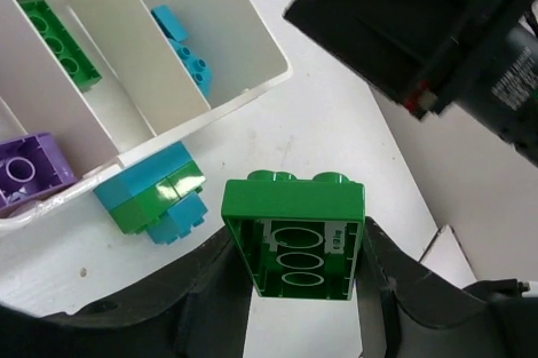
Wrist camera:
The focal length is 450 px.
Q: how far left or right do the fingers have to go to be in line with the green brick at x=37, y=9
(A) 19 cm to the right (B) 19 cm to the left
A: (B) 19 cm to the left
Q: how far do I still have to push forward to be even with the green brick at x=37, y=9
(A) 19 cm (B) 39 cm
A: (A) 19 cm
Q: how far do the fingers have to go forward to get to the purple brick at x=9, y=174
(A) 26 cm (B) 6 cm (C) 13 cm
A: (B) 6 cm
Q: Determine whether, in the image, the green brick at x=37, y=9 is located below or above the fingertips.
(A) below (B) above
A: (B) above
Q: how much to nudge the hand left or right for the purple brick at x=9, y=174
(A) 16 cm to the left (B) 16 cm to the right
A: (A) 16 cm to the left
